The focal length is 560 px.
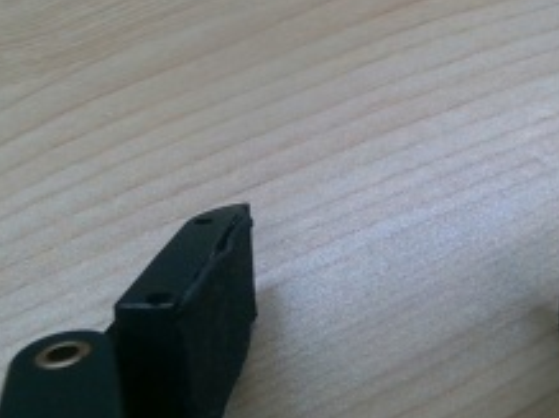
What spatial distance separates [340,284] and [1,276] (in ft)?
0.22

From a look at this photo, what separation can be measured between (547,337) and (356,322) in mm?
36

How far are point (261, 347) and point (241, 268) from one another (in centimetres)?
2.4

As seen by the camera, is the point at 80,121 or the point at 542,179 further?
the point at 80,121

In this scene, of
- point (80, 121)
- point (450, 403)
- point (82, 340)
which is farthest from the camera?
point (80, 121)

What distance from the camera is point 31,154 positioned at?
0.445ft

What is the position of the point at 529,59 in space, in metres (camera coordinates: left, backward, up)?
(-0.064, -0.135, 0.038)

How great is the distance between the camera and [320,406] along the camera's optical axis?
98 millimetres

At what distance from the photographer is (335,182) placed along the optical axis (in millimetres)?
122

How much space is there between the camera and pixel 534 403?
0.09 metres

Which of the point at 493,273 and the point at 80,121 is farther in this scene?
the point at 80,121

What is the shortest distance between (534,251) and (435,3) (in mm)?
78

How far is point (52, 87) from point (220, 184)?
54 millimetres

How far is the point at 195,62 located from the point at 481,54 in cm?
7.3

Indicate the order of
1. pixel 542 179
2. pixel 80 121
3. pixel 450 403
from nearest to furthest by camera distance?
pixel 450 403 → pixel 542 179 → pixel 80 121

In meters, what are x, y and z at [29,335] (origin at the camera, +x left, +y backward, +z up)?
(0.047, -0.112, -0.024)

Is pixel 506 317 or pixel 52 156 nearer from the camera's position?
pixel 506 317

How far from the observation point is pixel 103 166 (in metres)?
0.13

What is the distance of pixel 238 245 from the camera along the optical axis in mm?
86

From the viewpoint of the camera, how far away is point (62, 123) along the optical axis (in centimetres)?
14.0

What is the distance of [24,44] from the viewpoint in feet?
0.51

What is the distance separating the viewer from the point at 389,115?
13.0 centimetres

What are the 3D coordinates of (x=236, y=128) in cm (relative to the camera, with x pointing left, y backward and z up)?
(1.0, -13.3, 1.9)
